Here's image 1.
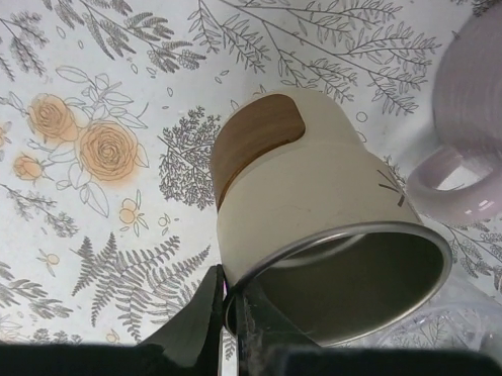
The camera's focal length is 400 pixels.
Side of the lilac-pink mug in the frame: right.
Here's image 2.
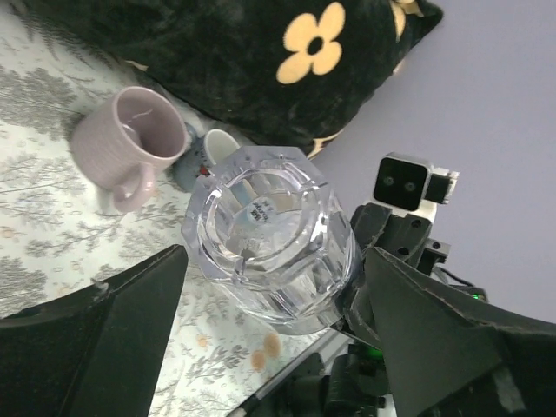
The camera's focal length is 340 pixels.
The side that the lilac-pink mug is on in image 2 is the left.
